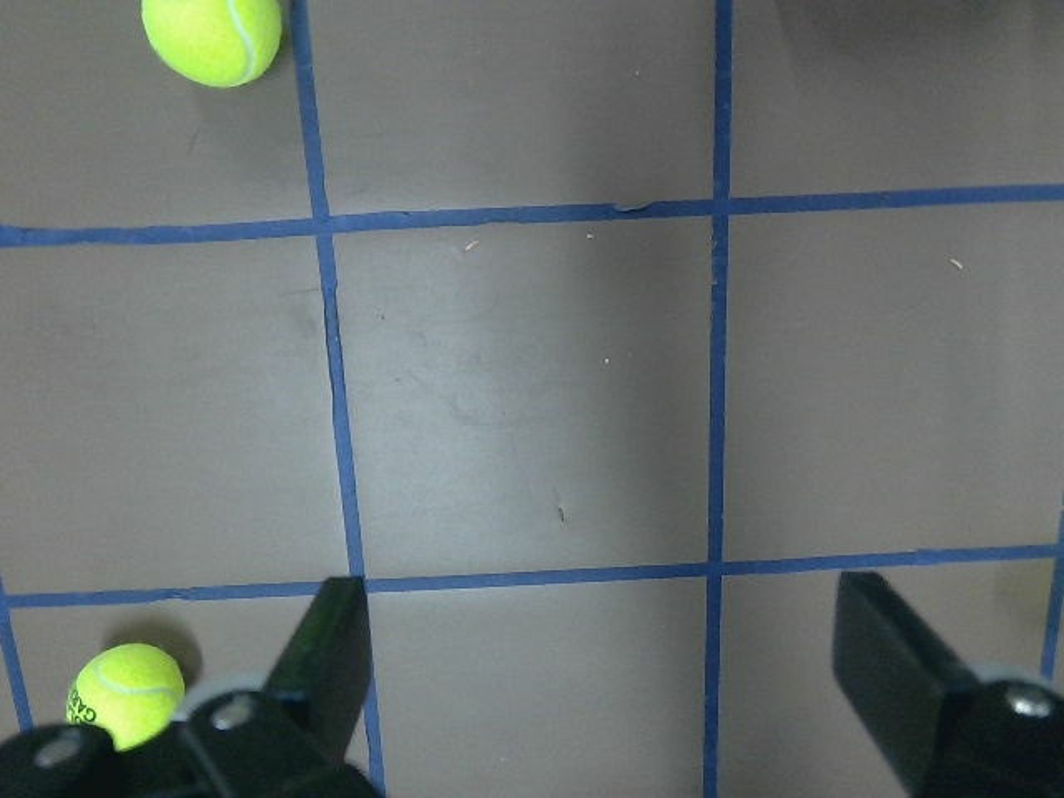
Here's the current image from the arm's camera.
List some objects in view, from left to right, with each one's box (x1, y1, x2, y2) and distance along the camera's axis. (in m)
1. yellow tennis ball: [66, 643, 185, 751], 0.478 m
2. yellow tennis ball: [141, 0, 283, 88], 0.388 m

